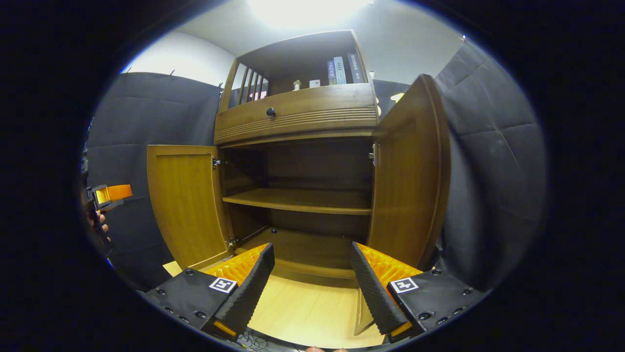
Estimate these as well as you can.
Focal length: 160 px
Say the depth of point column 266, row 159. Measure in cm. -> 84.7cm
Find a dark knob. Give the pixel, then the depth in cm. Don't guess: give "none" if it isn't shown. -> column 270, row 111, 39.6cm
Locate a bare inner shelf and estimate the distance from the camera (cm). Don't guess: give "none" if it isn't shown. -> column 298, row 200, 53.9cm
Need depth of point column 212, row 88 from the camera. Measure in cm. -> 102.3cm
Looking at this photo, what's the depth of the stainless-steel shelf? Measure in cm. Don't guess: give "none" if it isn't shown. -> none
